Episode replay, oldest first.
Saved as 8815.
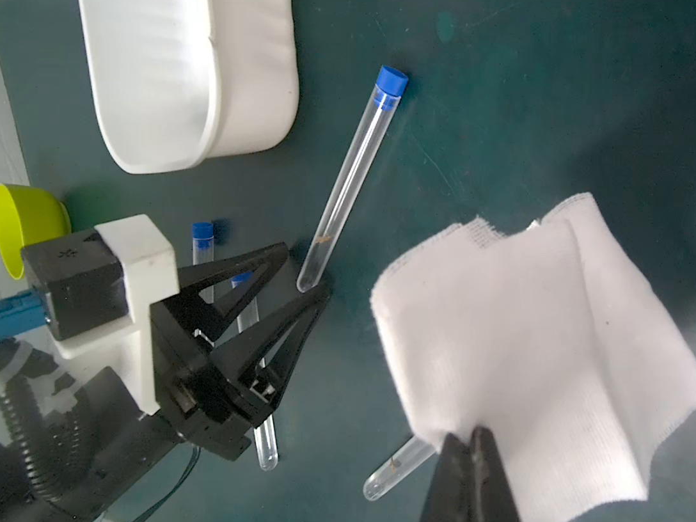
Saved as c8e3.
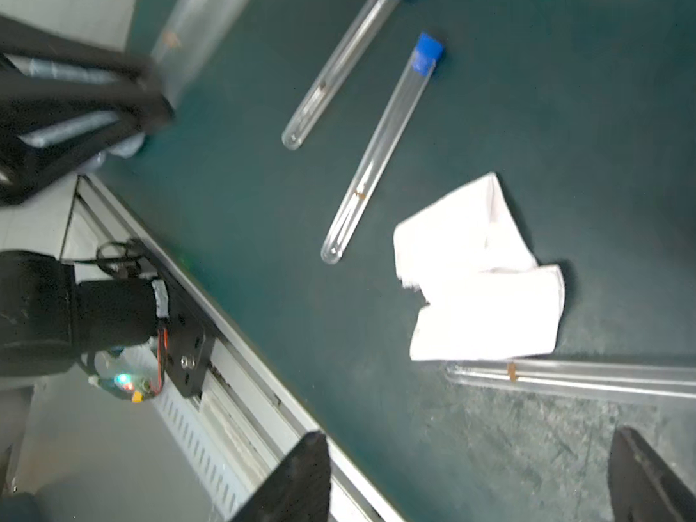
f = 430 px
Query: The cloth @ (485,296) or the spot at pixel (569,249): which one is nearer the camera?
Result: spot at pixel (569,249)
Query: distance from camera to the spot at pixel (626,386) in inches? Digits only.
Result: 7.1
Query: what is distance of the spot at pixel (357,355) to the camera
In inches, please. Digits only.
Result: 12.3
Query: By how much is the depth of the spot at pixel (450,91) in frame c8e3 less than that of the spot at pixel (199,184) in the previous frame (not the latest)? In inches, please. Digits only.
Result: 6.8
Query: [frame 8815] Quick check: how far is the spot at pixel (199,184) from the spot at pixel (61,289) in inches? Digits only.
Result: 7.6
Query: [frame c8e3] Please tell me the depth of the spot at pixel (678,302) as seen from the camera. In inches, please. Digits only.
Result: 6.4
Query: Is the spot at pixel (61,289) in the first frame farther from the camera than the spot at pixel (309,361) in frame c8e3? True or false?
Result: False
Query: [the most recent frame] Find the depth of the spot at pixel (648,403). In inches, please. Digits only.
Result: 6.8
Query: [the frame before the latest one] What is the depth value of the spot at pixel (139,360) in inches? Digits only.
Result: 10.8
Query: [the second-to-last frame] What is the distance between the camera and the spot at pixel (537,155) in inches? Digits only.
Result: 7.4
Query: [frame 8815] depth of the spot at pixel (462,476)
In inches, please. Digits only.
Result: 3.1
